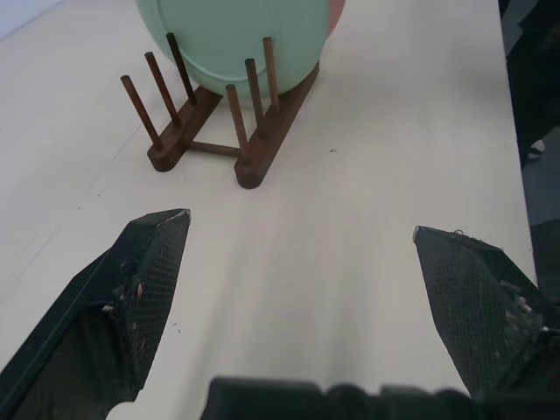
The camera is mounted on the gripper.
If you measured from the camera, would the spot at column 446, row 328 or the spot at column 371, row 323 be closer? the spot at column 446, row 328
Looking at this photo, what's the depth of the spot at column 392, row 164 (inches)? 11.5 inches
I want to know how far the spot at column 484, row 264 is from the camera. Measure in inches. 2.8 inches
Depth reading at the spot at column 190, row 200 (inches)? 11.5 inches
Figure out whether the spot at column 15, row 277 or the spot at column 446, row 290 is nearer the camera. the spot at column 446, row 290
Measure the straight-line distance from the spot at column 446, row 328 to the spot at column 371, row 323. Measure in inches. 5.3 inches
